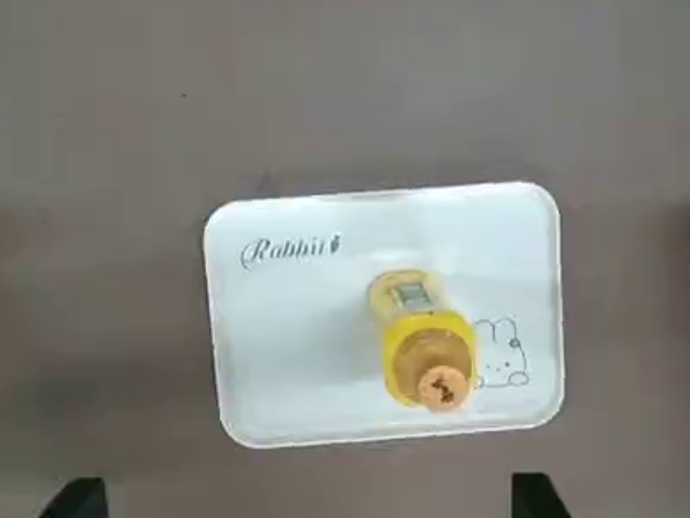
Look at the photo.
> Estimate depth: the spot at pixel x=410, y=281.
A) 48.0 inches
B) 22.0 inches
B
> how far apart the spot at pixel x=410, y=281 and the spot at pixel x=641, y=290
A) 4.5 inches
B) 8.5 inches
C) 2.3 inches
D) 16.2 inches
B
> Looking at this photo, what's the depth of the spot at pixel x=190, y=446?
A) 24.6 inches
B) 47.3 inches
A
> distance from camera to the spot at pixel x=93, y=469?
A) 36.9 inches
B) 24.7 inches
C) 55.2 inches
B
> The spot at pixel x=258, y=350 and the spot at pixel x=93, y=469: distance?
A) 1.9 inches
B) 14.4 inches
C) 7.4 inches
D) 3.8 inches
C
> At what distance from the camera does the spot at pixel x=258, y=350 appear?
A) 24.1 inches
B) 14.9 inches
A
> How far is the spot at pixel x=190, y=446 located from the spot at pixel x=222, y=334?
A) 4.3 inches
B) 6.9 inches
A
> Camera-to-spot at pixel x=137, y=23 range?
A) 16.0 inches
B) 44.6 inches
C) 22.5 inches
D) 31.7 inches
C
